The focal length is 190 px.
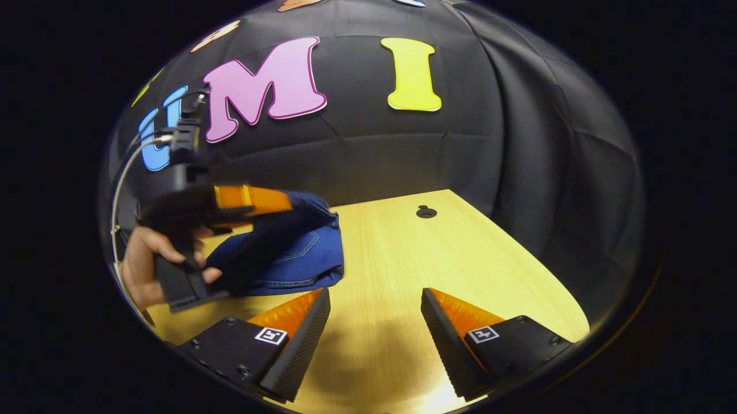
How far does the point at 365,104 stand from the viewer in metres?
0.381

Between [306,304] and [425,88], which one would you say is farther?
[425,88]

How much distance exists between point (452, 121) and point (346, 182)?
36.9 cm

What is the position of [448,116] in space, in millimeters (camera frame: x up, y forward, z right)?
(304, 421, 222)

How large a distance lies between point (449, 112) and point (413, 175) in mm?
243

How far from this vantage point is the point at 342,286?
0.906ft

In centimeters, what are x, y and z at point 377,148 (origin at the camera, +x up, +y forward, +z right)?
(18.6, 45.0, 2.0)

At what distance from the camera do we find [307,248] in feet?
1.065

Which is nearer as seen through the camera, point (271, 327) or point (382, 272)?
point (271, 327)

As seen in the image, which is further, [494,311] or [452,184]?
[452,184]

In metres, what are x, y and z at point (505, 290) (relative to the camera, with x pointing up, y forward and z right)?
(-0.137, 0.199, 0.206)

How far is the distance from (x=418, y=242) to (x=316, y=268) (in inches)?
7.86

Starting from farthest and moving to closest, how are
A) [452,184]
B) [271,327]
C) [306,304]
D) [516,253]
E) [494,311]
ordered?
[452,184]
[516,253]
[494,311]
[306,304]
[271,327]

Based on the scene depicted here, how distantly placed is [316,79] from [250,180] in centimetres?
36.0

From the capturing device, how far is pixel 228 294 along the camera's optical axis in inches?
9.53

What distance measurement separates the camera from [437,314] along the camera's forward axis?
94 mm

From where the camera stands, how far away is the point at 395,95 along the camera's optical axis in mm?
374

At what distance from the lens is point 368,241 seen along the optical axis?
38.2 centimetres

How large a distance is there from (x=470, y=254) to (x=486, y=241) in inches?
2.31

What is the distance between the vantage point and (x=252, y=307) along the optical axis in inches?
8.84

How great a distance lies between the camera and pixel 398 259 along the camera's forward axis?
1.039 ft

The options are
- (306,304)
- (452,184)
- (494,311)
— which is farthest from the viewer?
(452,184)

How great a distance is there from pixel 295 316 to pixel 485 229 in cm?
39.3
